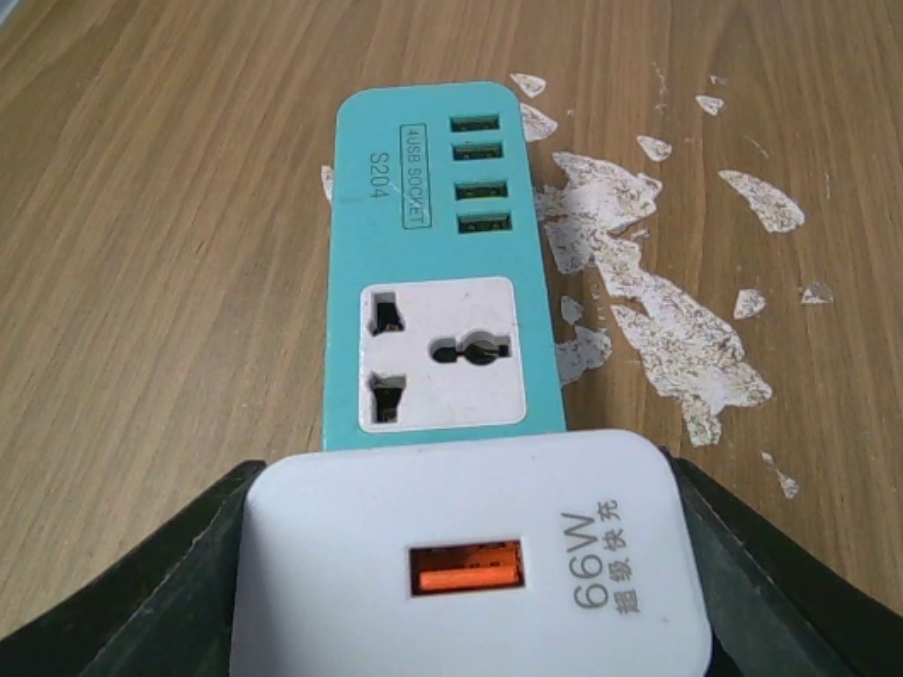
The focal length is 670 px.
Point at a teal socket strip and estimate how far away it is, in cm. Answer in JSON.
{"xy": [432, 252], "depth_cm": 15.2}
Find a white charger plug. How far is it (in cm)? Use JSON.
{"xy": [468, 541], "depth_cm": 7.3}
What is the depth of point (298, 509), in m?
0.07
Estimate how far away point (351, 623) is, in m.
0.07
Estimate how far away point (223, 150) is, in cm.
21.0
